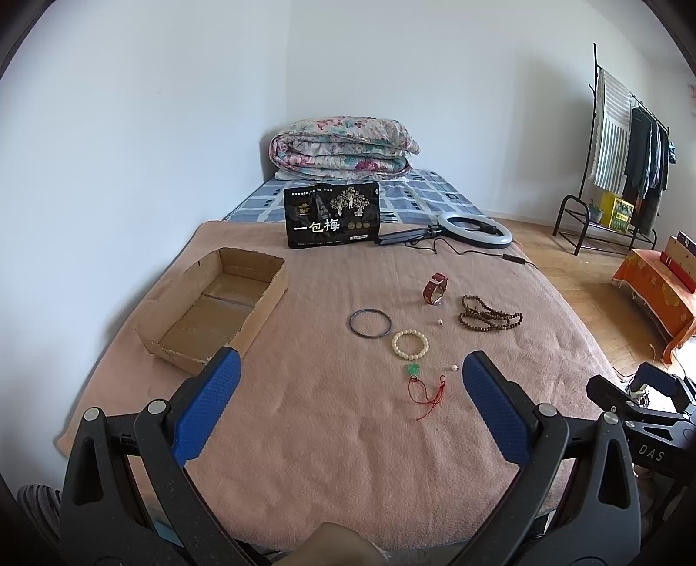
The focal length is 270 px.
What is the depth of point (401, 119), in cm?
152.8
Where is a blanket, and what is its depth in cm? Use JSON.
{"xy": [349, 148], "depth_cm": 122.0}
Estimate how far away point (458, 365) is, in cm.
36.3
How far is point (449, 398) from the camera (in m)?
0.317
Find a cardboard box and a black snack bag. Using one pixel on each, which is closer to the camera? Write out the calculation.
Cardboard box: pixel (221, 301), depth ≈ 46.0 cm
Black snack bag: pixel (322, 215), depth ≈ 63.5 cm
Depths: 46.0 < 63.5
Answer: cardboard box
